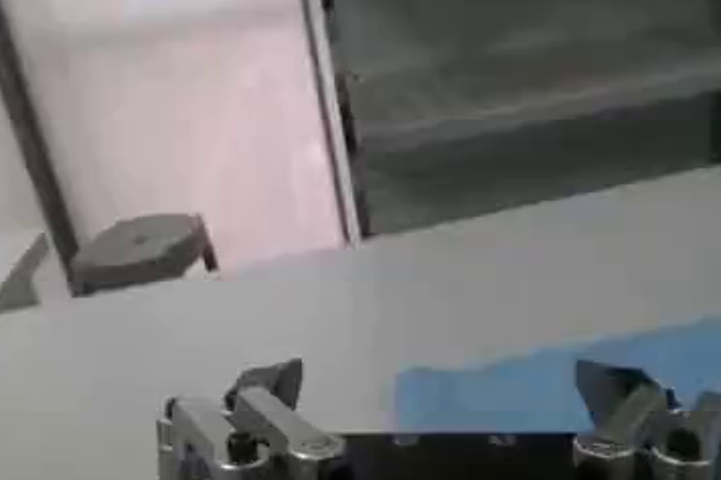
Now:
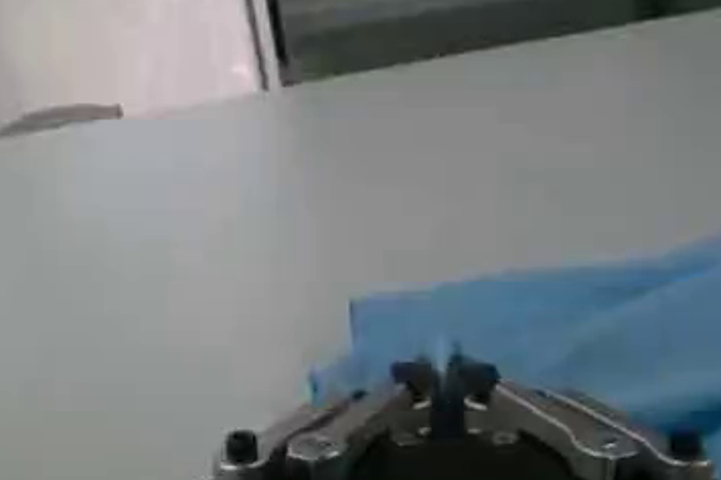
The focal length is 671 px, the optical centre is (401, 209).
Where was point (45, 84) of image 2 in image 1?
[134, 191]
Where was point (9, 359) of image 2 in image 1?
out of view
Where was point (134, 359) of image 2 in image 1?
out of view
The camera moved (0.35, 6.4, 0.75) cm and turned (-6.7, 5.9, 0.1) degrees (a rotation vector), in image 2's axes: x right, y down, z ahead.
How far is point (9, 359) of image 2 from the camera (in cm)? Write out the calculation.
Same point in image 1: out of view, so can't triangulate
Depth by eye ≈ 29.3 cm
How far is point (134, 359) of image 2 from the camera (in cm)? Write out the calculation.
Same point in image 1: out of view, so can't triangulate
Depth by eye ≈ 28.7 cm
